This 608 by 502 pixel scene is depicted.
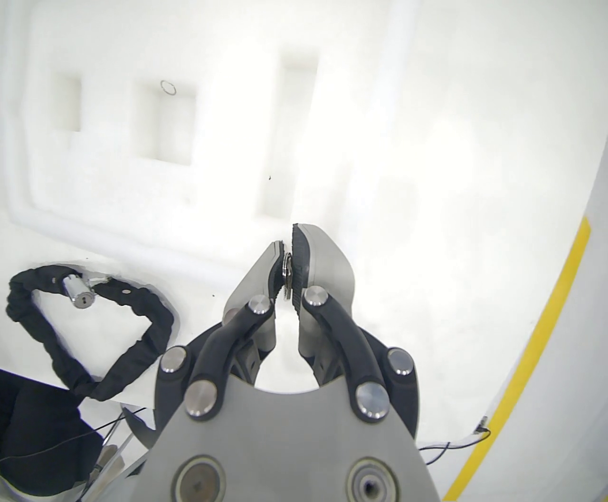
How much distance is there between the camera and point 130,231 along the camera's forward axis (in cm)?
22.5

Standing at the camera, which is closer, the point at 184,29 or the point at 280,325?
the point at 184,29

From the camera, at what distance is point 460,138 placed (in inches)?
7.51

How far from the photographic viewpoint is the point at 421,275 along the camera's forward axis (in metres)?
0.232

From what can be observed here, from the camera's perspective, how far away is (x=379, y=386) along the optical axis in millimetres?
60

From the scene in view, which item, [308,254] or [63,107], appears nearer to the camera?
[308,254]

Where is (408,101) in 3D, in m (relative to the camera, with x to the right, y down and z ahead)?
(0.097, -0.120, 0.185)

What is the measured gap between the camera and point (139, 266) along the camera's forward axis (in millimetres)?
243

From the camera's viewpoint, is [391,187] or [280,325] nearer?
[391,187]

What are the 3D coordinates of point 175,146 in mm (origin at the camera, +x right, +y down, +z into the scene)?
(-105, -86, 197)

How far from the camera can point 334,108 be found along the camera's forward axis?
183 millimetres

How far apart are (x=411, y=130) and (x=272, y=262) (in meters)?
0.176

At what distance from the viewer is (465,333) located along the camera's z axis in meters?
0.250

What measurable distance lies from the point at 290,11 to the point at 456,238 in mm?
242

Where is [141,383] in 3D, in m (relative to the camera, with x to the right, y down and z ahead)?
(-0.205, 0.188, 0.294)

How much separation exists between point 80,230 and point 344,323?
286mm

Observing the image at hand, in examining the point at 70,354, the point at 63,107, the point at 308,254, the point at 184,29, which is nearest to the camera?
the point at 308,254

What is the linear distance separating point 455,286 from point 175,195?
0.299 meters

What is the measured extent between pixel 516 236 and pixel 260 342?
0.910 ft

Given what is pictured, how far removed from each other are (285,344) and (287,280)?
18.2 cm

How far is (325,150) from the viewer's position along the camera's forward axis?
0.194 m

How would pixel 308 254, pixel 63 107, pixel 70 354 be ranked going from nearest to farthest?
pixel 308 254, pixel 63 107, pixel 70 354

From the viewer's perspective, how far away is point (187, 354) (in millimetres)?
71
